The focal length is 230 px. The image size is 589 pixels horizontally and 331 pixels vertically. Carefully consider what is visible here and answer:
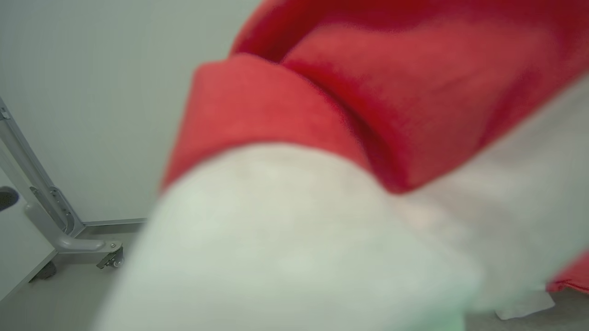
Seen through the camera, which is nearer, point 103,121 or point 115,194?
point 103,121

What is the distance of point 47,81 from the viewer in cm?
53.8

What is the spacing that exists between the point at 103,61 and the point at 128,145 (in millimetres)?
223

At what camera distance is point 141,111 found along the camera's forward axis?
23.19 inches

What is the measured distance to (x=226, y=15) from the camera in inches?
19.52

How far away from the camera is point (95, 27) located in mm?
490

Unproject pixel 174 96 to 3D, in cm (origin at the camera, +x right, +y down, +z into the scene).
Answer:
(-31.1, -17.7, 57.4)

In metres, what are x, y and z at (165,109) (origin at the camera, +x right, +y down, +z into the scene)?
(-0.342, -0.148, 0.589)

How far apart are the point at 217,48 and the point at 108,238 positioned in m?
0.768

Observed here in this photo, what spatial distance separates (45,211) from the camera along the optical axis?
0.609m

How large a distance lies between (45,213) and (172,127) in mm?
455

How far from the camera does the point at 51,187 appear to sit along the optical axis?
676 millimetres

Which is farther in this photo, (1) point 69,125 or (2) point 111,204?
(2) point 111,204

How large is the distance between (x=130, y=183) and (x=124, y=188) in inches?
1.24

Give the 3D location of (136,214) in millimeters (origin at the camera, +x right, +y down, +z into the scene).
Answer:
(-539, 168, 752)

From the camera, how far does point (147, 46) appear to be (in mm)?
516

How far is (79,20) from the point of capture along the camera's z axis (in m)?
0.480

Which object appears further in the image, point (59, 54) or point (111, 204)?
point (111, 204)

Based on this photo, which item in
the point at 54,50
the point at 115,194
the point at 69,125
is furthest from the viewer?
the point at 115,194

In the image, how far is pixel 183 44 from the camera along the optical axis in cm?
52.0

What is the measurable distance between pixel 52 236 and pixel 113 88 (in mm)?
483

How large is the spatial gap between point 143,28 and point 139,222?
0.617 meters

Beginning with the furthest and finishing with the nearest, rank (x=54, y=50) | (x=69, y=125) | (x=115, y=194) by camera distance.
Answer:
(x=115, y=194) > (x=69, y=125) > (x=54, y=50)
